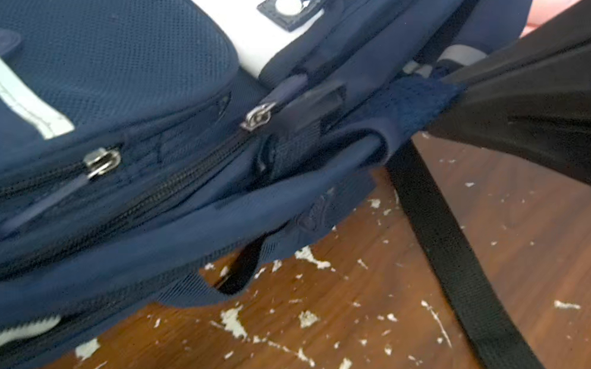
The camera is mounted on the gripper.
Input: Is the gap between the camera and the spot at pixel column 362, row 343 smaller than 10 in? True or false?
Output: True
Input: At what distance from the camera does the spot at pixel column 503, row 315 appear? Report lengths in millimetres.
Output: 248
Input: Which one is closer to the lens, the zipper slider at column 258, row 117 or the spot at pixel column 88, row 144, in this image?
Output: spot at pixel column 88, row 144
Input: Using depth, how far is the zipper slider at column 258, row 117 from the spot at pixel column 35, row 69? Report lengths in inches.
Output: 2.9
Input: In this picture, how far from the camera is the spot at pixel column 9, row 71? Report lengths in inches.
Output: 4.7
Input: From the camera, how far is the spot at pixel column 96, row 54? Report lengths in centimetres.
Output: 13.0
